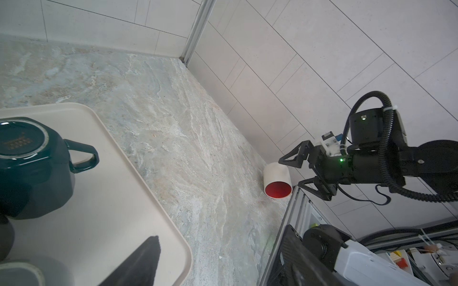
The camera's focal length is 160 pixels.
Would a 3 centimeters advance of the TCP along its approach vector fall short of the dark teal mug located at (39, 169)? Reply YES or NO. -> YES.
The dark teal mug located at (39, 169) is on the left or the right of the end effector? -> Left.
